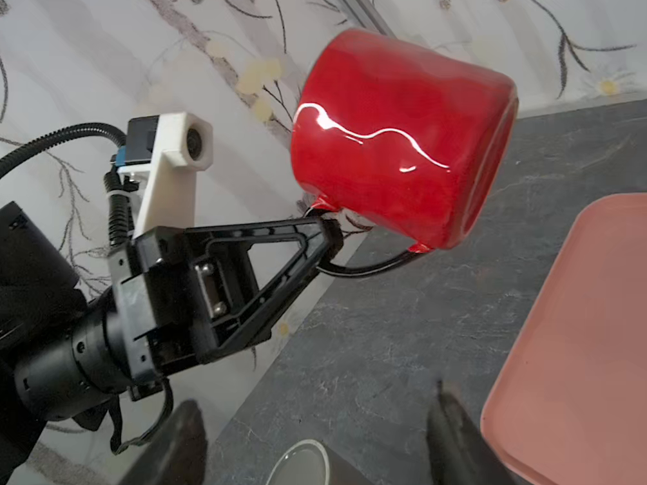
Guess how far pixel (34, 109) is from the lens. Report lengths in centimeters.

59.3

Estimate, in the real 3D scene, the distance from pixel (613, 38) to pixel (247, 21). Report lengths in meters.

0.535

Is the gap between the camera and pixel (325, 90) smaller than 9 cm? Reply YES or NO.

NO

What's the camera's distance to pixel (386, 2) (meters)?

0.730

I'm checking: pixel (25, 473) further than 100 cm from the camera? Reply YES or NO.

NO

